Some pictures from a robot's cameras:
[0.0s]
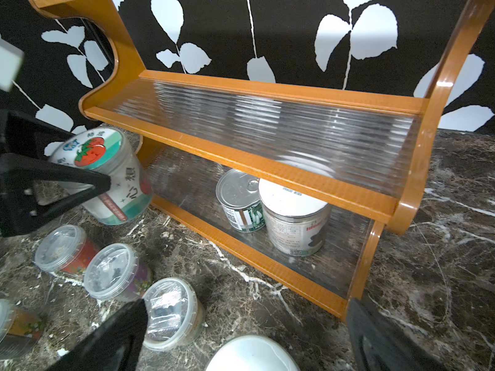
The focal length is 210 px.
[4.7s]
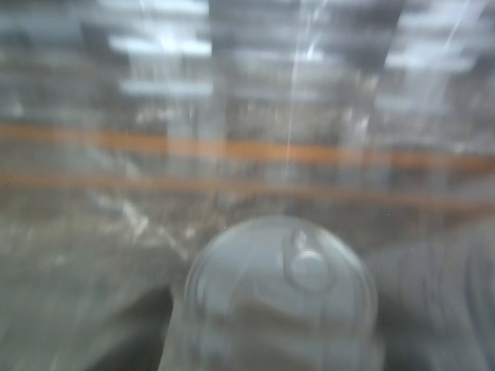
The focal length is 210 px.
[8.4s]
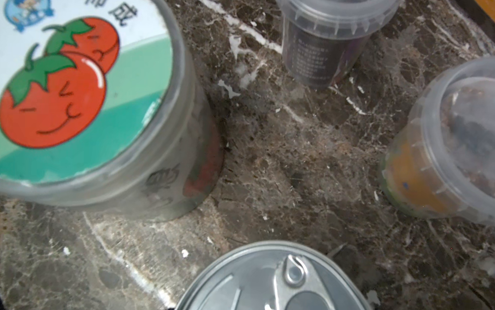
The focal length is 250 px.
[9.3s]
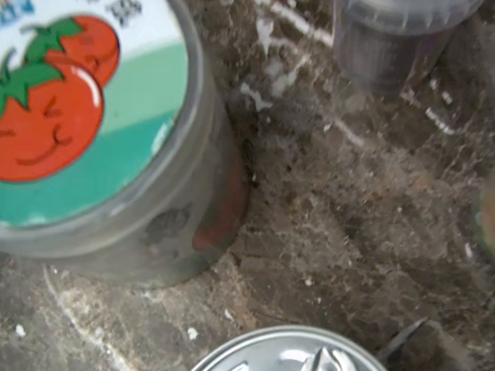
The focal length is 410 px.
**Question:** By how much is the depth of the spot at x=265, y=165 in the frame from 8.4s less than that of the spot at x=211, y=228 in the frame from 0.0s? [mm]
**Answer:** 166

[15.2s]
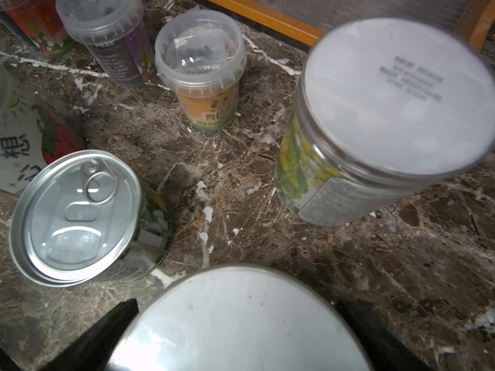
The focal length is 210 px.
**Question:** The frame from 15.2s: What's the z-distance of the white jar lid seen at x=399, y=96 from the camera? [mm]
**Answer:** 94

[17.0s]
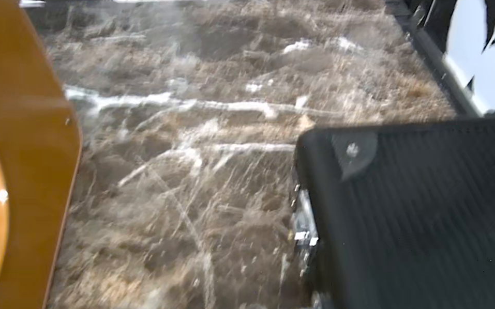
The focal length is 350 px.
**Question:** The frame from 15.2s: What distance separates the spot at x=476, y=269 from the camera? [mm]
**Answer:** 169

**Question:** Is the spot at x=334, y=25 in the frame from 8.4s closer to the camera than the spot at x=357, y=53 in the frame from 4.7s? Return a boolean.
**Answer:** True

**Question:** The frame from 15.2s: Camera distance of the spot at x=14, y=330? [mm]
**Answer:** 141

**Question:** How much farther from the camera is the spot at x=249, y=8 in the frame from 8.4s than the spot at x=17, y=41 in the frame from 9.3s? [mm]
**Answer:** 81

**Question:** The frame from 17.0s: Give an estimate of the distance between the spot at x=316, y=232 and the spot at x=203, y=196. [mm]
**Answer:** 101

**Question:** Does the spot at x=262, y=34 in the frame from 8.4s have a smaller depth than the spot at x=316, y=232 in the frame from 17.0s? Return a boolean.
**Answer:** False

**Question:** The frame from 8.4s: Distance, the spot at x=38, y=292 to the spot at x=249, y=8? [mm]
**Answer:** 227

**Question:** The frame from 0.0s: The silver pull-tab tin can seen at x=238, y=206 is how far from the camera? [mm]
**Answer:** 279

